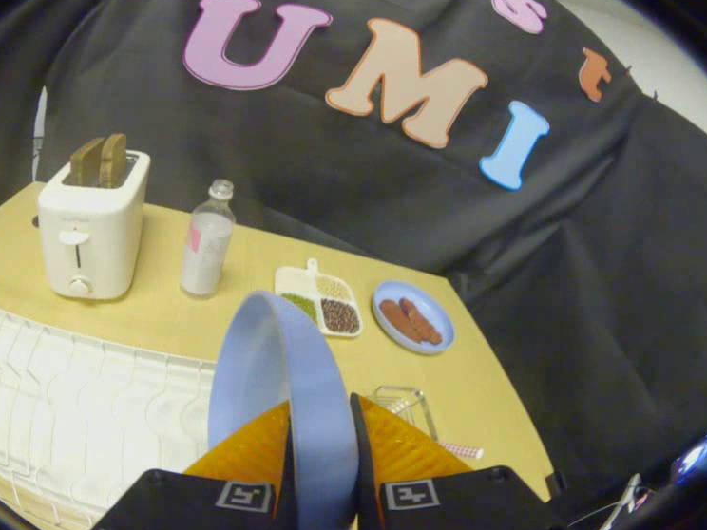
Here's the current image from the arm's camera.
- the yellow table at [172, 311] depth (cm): 39
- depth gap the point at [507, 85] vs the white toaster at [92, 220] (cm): 38
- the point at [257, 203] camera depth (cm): 77
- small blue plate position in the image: [414, 318]
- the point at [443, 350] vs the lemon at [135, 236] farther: No lemon in this image
